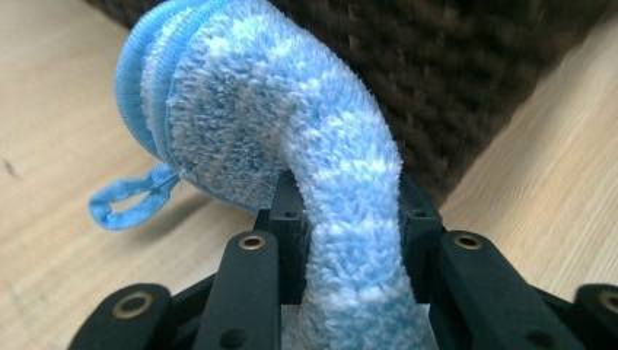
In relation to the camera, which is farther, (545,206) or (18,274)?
(545,206)

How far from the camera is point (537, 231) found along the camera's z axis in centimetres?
15.8

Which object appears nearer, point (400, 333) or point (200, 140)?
point (400, 333)

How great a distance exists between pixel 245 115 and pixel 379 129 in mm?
36

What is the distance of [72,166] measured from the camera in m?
0.171

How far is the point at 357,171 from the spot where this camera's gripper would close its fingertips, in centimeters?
3.7

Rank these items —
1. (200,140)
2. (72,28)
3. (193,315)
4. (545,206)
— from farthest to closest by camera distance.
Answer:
(72,28) > (545,206) > (200,140) > (193,315)

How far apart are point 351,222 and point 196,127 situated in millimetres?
52

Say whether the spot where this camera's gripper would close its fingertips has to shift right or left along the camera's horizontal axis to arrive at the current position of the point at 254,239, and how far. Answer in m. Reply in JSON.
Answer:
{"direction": "left", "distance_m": 0.022}

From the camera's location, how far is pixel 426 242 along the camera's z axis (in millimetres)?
77

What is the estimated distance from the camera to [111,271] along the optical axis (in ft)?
0.472

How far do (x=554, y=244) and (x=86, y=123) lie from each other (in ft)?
0.865

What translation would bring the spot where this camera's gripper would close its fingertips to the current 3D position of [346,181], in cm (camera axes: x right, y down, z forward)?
(-0.1, -0.6, -3.7)

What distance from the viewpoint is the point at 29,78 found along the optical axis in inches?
8.03

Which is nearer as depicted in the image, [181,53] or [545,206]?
[181,53]

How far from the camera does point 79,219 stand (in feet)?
0.512

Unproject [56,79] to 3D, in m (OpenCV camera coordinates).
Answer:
(-0.165, -0.062, 0.204)

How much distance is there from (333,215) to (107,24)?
0.254m

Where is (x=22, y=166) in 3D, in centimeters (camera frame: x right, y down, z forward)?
(-15.6, -0.4, 17.0)

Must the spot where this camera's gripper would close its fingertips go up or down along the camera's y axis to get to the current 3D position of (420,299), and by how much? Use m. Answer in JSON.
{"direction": "down", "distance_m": 0.024}

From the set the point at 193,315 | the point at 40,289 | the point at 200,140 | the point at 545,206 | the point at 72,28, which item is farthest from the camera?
the point at 72,28

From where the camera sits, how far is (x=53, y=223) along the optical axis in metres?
0.155

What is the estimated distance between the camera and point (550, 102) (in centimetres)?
20.2

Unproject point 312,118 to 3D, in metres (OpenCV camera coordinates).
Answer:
(0.001, -0.014, 0.079)

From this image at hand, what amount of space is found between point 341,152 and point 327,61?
2.5cm

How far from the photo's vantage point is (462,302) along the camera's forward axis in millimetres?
59

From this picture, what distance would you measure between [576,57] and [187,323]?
0.293 m
